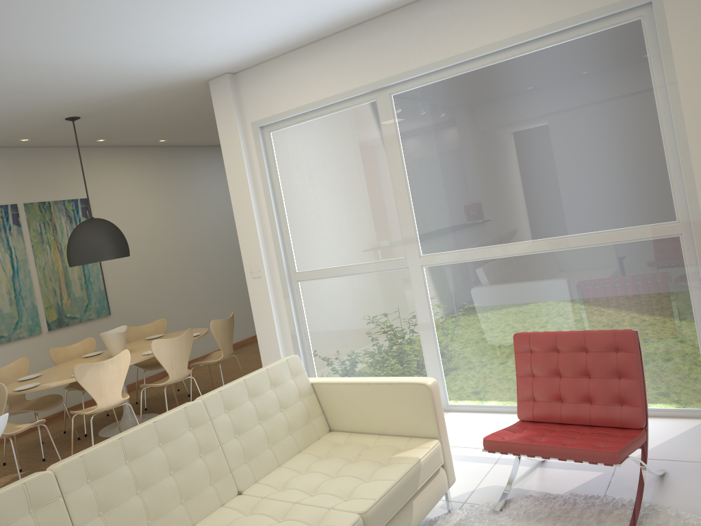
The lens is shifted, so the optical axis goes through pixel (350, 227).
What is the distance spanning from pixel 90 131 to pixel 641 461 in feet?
20.9

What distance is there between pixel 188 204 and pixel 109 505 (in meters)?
6.86

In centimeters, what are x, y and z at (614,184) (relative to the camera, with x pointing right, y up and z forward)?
(175, 28, 402)

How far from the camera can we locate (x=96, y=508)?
96.1 inches

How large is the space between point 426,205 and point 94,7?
2.68 metres

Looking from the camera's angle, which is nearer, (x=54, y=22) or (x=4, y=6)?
(x=4, y=6)

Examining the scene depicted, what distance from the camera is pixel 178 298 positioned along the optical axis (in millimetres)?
8609

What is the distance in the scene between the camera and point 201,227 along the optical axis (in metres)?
9.17

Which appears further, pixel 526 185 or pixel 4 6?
pixel 526 185

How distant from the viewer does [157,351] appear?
562 centimetres

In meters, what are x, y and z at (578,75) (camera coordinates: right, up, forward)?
(1.53, 1.02, 4.06)

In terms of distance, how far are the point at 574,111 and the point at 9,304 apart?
609 cm

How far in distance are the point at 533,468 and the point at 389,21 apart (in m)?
3.32

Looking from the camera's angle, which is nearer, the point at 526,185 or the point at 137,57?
the point at 526,185

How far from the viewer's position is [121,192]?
8.09 meters

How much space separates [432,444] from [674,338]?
6.22 feet

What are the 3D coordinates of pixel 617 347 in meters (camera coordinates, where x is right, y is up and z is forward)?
(1.43, -0.65, 3.26)

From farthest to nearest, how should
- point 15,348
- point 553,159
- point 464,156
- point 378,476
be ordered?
1. point 15,348
2. point 464,156
3. point 553,159
4. point 378,476

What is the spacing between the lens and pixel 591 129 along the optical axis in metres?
4.06

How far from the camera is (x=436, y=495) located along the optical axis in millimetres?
3085

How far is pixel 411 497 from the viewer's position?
287 cm

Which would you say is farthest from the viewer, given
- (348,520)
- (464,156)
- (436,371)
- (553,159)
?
(436,371)

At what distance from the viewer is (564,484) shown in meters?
3.37
